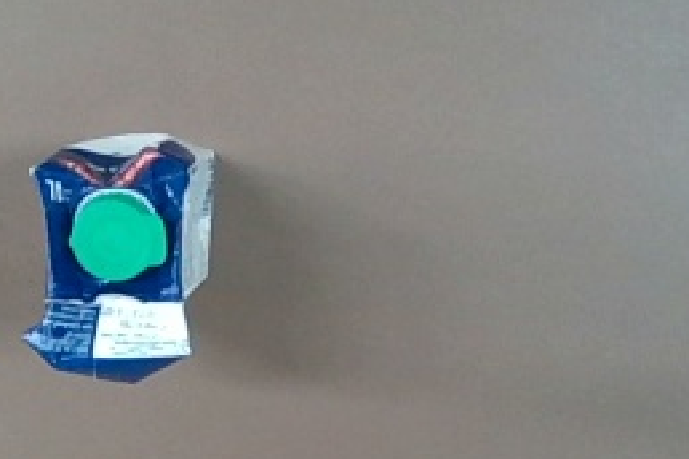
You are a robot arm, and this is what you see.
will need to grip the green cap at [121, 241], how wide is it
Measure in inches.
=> 1.3 in
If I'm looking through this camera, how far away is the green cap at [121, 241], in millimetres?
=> 376 mm
